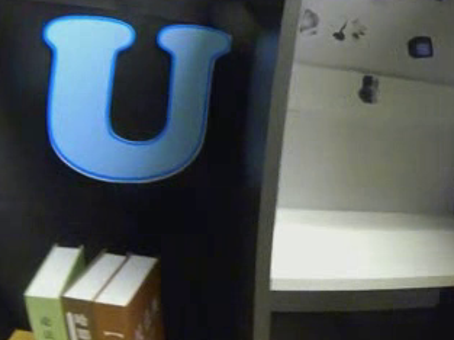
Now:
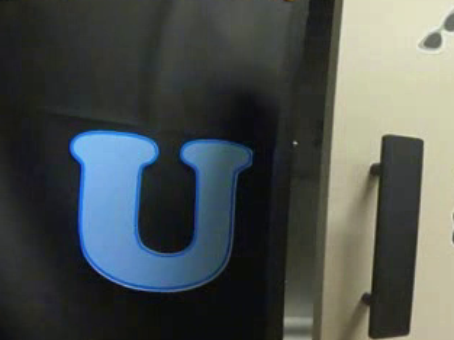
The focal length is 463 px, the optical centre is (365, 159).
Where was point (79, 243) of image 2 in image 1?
[47, 134]
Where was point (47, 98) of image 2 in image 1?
out of view
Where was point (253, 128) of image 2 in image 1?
[234, 15]
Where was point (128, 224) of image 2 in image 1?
[99, 112]
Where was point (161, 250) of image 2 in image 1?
[133, 138]
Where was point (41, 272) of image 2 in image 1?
[8, 169]
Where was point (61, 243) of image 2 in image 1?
[29, 135]
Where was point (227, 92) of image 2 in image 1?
out of view
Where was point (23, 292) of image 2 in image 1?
out of view
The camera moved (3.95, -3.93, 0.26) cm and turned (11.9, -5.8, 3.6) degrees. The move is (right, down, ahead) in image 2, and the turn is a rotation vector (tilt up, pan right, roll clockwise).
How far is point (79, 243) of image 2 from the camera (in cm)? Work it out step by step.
Same point in image 1: (47, 134)
Lens distortion: too large to triangulate
Estimated depth ≈ 69.8 cm
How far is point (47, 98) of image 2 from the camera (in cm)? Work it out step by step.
Same point in image 1: out of view, so can't triangulate
Estimated depth ≈ 67.5 cm
